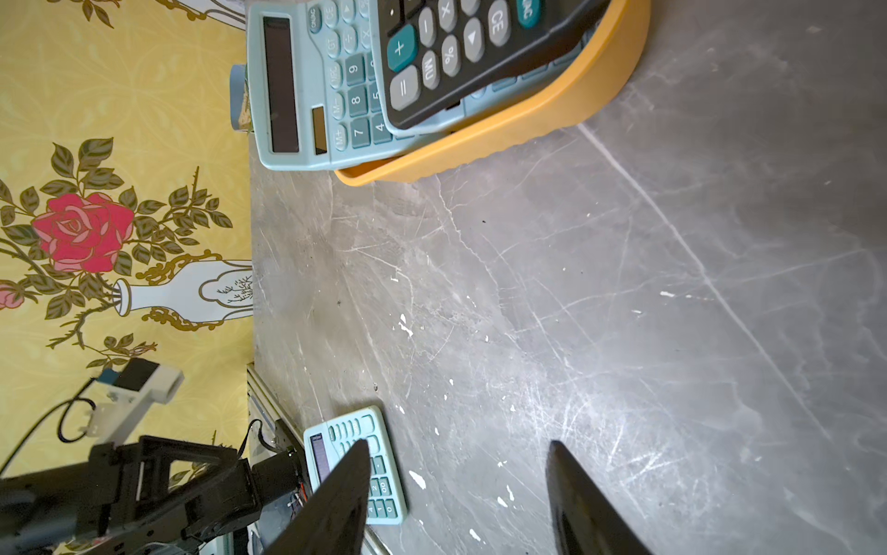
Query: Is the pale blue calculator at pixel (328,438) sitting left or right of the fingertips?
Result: That's left.
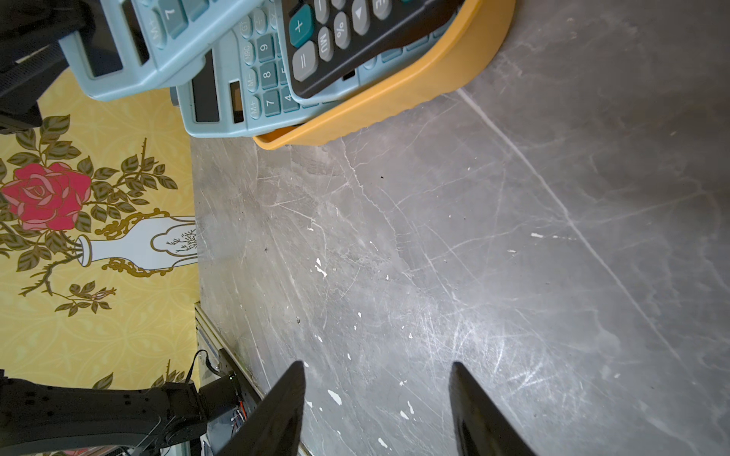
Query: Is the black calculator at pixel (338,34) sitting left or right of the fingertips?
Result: That's left.
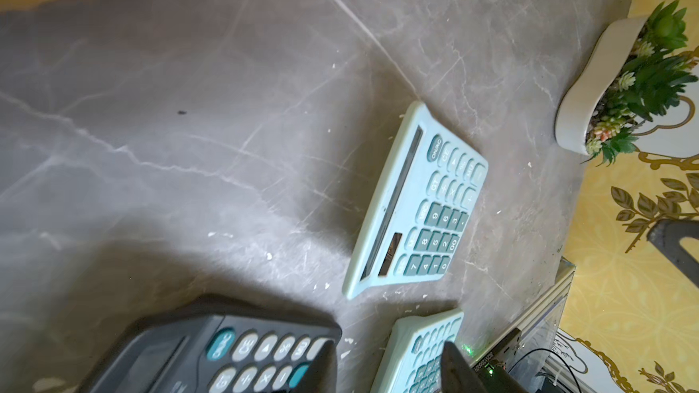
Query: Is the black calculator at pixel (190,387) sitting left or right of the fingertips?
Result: That's left.
